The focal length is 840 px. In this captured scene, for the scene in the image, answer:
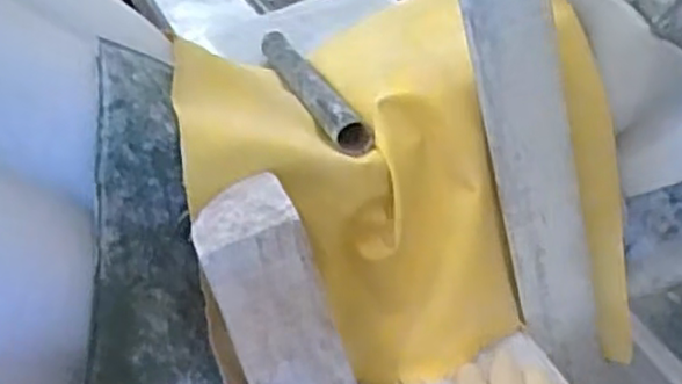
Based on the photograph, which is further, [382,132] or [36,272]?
[382,132]

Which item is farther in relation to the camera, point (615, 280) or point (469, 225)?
point (615, 280)

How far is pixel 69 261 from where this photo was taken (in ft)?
1.612

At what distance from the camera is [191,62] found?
0.578 metres

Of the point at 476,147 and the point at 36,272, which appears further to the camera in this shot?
the point at 476,147

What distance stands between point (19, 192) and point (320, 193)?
192 millimetres

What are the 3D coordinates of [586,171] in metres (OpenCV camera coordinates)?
(0.179, -0.015, 0.620)

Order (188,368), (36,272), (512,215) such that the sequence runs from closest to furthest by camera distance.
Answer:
(36,272)
(188,368)
(512,215)

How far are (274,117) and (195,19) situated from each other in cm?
51.9

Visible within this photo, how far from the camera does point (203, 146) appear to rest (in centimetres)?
53.1

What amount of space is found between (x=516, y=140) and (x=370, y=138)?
3.98 inches

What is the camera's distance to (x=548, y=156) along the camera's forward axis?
1.974 ft

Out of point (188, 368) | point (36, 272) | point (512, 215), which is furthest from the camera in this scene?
point (512, 215)

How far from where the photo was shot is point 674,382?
1401 mm

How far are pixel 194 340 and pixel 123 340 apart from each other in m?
0.061

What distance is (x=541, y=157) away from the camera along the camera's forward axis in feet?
1.967

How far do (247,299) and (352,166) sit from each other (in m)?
0.120

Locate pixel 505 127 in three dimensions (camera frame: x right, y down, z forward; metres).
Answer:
(0.112, -0.045, 0.581)

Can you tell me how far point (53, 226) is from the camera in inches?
18.96

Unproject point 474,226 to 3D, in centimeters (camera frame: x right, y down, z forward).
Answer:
(9.4, 2.5, 59.7)

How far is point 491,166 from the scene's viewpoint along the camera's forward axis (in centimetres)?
59.3

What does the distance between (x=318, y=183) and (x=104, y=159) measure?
141 millimetres

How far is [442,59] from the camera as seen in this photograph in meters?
0.591
